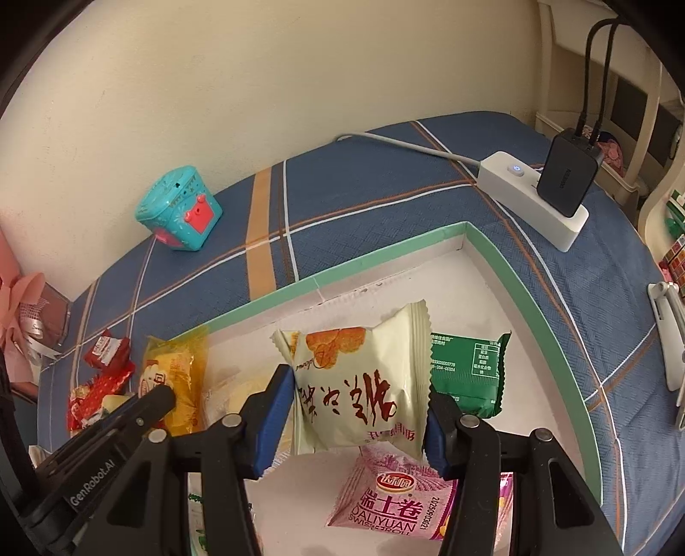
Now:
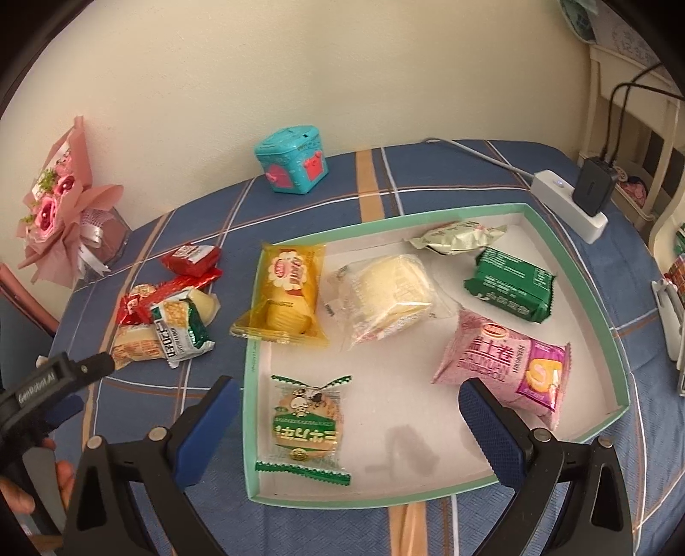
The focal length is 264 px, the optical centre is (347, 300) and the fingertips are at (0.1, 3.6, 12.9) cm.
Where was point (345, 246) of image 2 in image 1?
[229, 333]
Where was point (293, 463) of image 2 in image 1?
out of view
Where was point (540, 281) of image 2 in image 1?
[482, 367]
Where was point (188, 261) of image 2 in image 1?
[101, 364]
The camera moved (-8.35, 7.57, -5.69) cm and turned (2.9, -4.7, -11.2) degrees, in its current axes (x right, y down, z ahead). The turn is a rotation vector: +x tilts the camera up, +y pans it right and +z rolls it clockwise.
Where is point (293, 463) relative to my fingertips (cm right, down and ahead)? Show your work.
Same point in image 1: out of view, so can't triangulate
Depth by eye ≈ 15.3 cm
Right of the camera ≈ -3.7 cm
Down from the camera ≈ 11.1 cm
Offset = (right, down, depth) - fingertips = (-3.7, 11.1, 15.3) - (0.1, 3.6, 12.9) = (-3.8, 7.5, 2.4) cm
Would closing now pinch that exact spot? no
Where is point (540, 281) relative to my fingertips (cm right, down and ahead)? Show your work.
Same point in image 1: (482, 367)
Lens distortion: too large to triangulate
Depth by eye ≈ 17.6 cm
Right of the camera ≈ 16.1 cm
Down from the camera ≈ -1.6 cm
Offset = (right, down, depth) - fingertips = (16.1, -1.6, 17.6) - (0.1, 3.6, 12.9) = (16.0, -5.2, 4.7) cm
Would closing now pinch that exact spot? no
